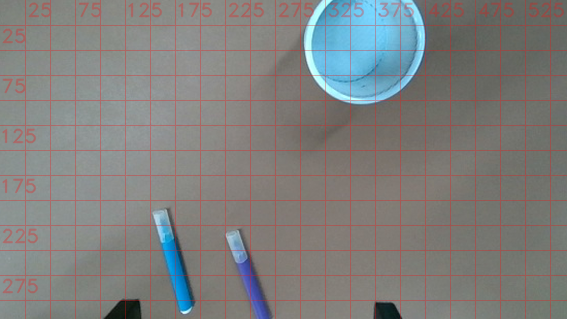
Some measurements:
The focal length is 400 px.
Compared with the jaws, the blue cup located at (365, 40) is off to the right.
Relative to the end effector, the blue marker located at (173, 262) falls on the left.
